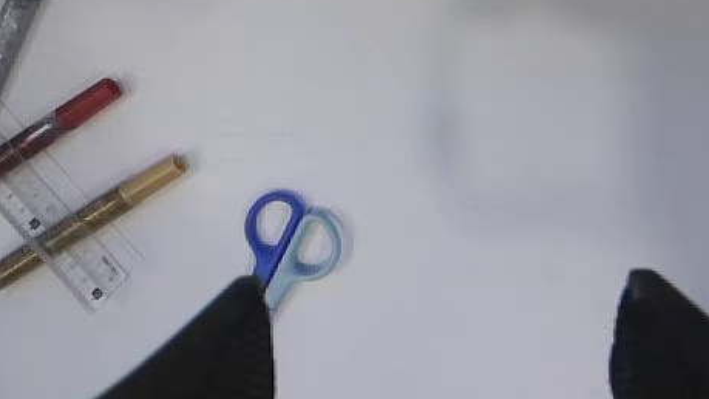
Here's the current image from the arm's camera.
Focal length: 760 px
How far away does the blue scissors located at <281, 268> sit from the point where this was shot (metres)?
0.384 m
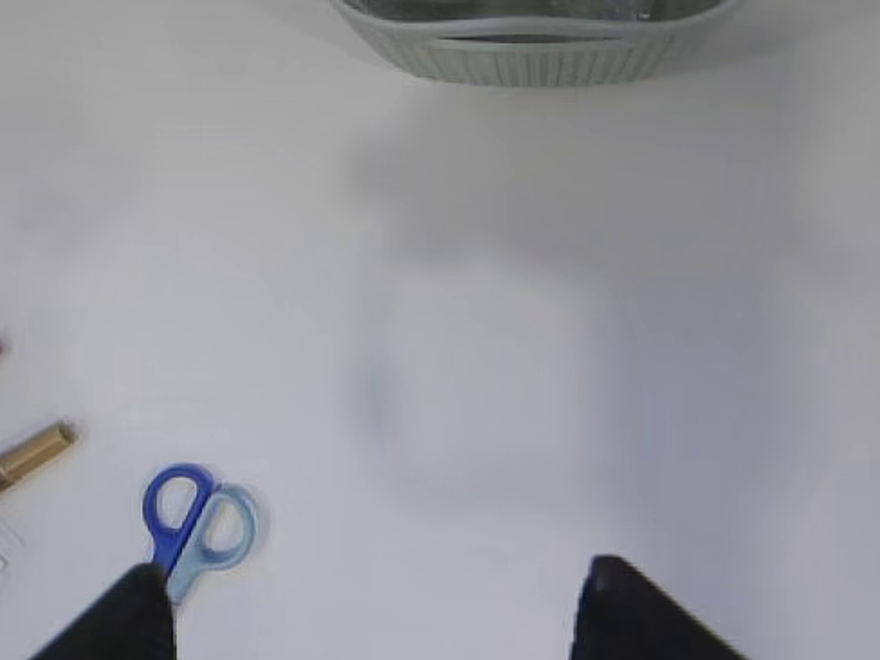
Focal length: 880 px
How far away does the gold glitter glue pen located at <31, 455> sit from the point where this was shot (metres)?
0.389 m
